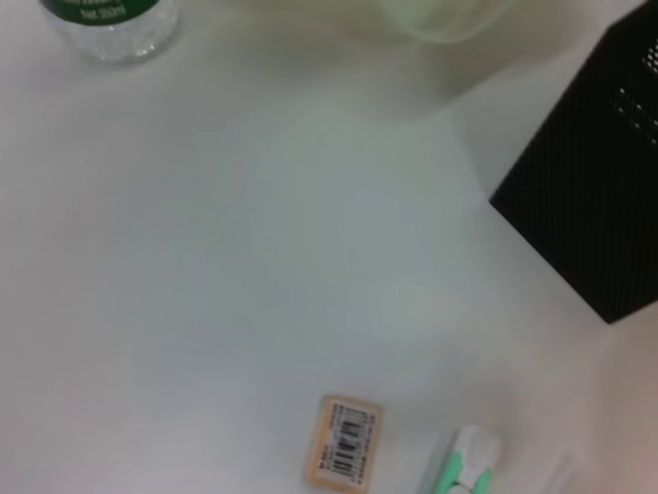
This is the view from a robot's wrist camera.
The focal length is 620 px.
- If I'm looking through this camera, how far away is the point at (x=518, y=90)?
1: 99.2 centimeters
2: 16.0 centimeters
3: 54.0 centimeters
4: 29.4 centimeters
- 4
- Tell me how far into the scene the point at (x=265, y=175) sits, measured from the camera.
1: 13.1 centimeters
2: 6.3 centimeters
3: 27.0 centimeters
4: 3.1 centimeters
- 3
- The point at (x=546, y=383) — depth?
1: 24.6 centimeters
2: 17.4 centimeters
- 1
